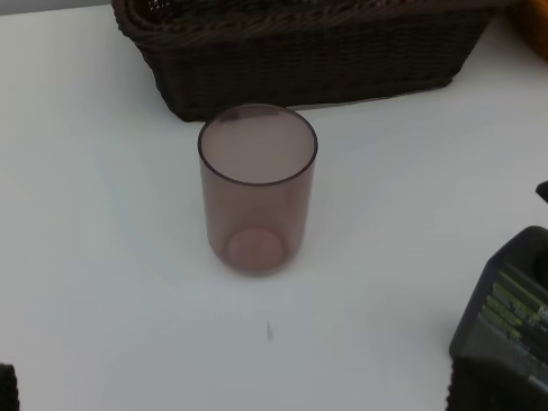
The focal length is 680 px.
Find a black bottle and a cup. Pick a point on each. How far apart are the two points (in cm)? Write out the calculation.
Black bottle: at (513, 323), depth: about 34.8 cm
Cup: at (258, 149), depth: about 43.0 cm
Difference across the image: about 15.5 cm
Depth difference = 43.0 - 34.8 = 8.2 cm
Straight-line distance = sqrt(difference across the image^2 + depth difference^2) = sqrt(15.5^2 + 8.2^2) = 17.5 cm
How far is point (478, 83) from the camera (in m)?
0.58
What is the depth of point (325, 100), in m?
0.56
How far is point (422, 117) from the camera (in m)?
0.55
